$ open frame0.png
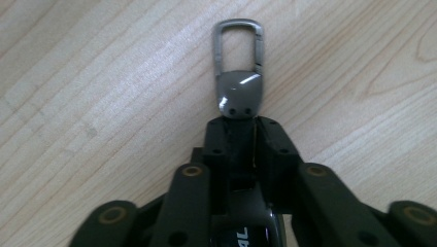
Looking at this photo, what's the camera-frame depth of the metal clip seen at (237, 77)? About 8.5 cm.
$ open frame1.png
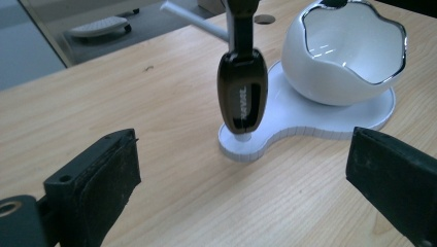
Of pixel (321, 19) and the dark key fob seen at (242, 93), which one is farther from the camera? Pixel (321, 19) is the more distant one.
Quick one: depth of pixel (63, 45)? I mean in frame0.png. 10.0 cm, roughly.
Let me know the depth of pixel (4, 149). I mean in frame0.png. I'd say 11.0 cm.
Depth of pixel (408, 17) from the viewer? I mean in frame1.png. Its depth is about 44.7 cm.
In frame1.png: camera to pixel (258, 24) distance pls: Close to 47.8 cm.
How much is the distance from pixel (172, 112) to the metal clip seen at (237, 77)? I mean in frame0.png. The distance is about 4.0 cm.
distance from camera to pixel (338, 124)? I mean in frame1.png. Its depth is about 26.7 cm.
